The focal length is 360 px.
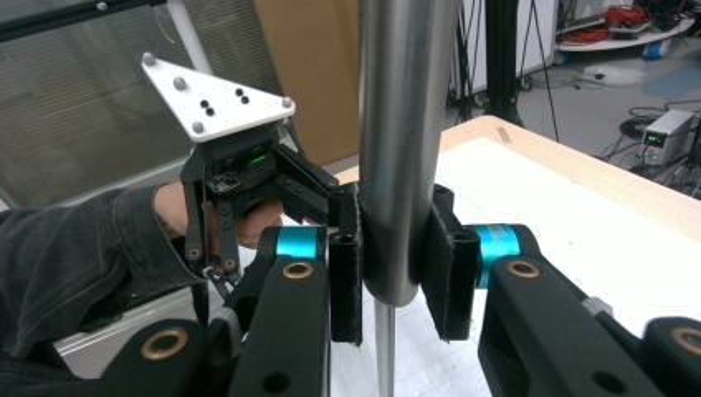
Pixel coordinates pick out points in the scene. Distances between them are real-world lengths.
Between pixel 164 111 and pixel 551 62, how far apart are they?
2616mm

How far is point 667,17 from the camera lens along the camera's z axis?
7.761ft

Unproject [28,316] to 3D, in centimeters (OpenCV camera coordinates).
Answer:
(-26.5, 9.8, 29.4)

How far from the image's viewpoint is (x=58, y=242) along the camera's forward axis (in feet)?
0.975

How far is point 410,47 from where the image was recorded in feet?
0.221

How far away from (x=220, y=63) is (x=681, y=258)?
2504 millimetres

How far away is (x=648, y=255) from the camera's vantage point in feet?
1.200

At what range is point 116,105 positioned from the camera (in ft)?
7.092

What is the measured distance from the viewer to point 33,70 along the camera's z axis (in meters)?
1.937

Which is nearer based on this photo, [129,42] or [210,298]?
[210,298]

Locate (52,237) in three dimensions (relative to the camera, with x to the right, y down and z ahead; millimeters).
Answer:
(-249, 33, 297)

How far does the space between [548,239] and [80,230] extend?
1.549ft

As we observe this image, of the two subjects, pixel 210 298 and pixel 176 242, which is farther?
pixel 210 298

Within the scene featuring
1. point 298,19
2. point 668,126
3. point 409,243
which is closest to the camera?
point 409,243

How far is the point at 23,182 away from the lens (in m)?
2.185

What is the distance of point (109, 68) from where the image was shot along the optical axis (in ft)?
6.753

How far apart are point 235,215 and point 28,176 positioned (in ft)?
8.843

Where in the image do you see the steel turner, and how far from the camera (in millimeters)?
(402, 149), 78 millimeters
